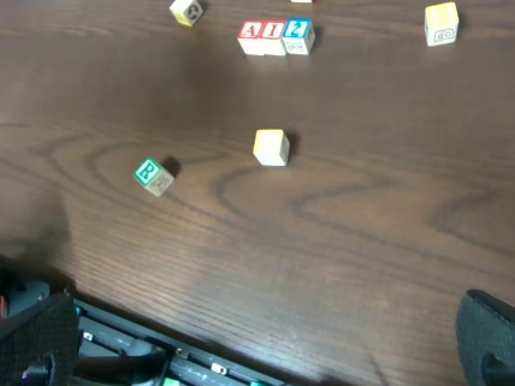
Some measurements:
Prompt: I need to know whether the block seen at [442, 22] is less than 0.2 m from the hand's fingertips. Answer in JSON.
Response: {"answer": false}

